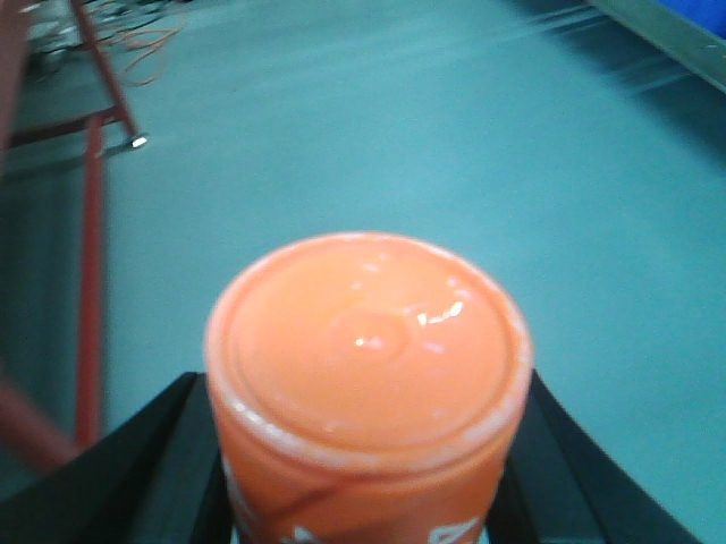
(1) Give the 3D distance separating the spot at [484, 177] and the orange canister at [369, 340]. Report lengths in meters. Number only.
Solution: 1.61
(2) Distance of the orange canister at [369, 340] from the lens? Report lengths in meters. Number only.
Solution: 0.10
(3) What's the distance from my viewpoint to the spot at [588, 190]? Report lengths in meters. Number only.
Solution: 1.57
